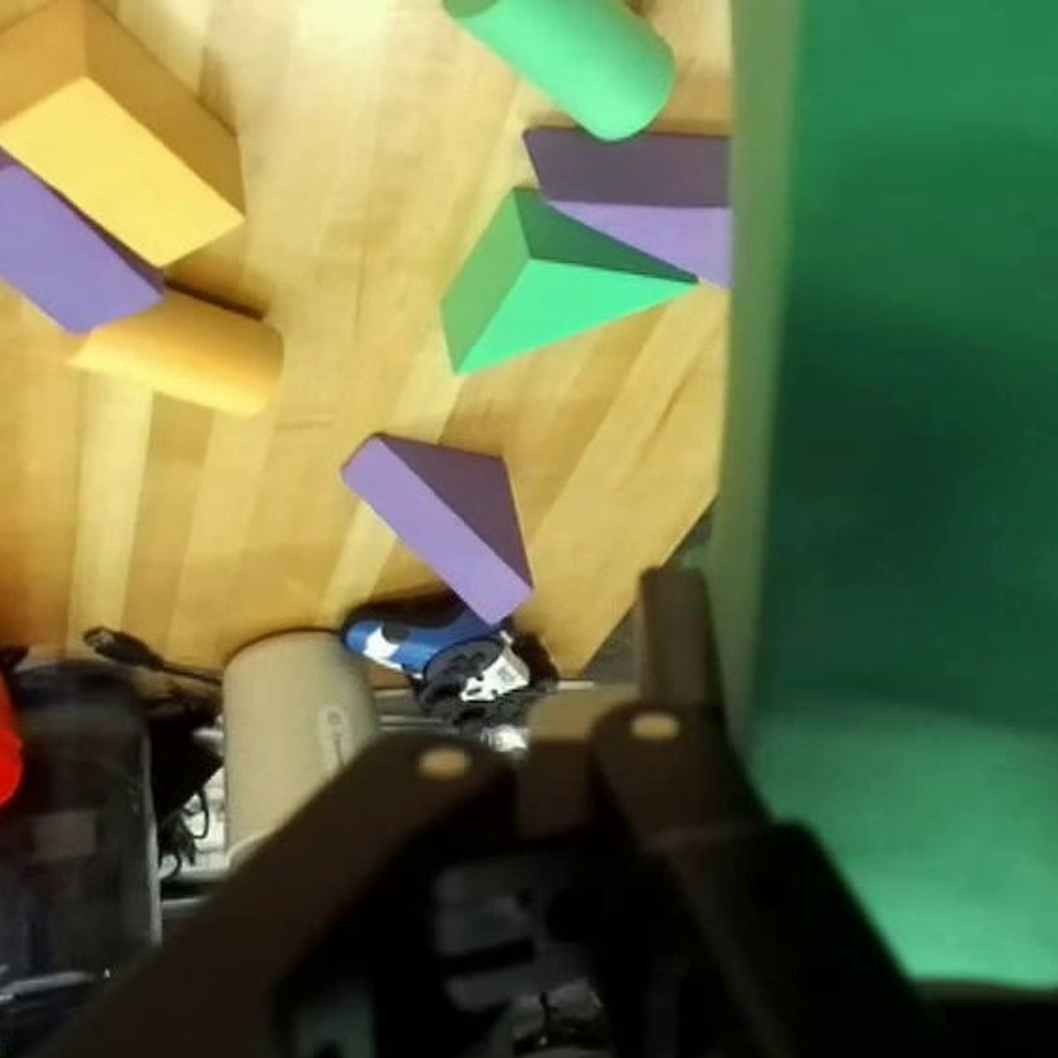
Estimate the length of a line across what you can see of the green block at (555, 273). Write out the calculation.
True size ≈ 5.8 cm
Edges: (524, 188), (577, 333)
Size in pixels = √((577 − 524)² + (333 − 188)²) = 154 px
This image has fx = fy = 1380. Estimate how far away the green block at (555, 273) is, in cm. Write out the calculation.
Distance = focal length × true size / size in pixels = 1380 × 5.8 / 154 = 52.0 cm
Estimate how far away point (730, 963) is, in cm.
8.7
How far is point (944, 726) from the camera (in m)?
0.124
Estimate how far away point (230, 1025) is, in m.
0.088
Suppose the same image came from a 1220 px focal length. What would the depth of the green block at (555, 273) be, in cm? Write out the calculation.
Distance = focal length × true size / size in pixels = 1220 × 5.8 / 154 = 45.9 cm
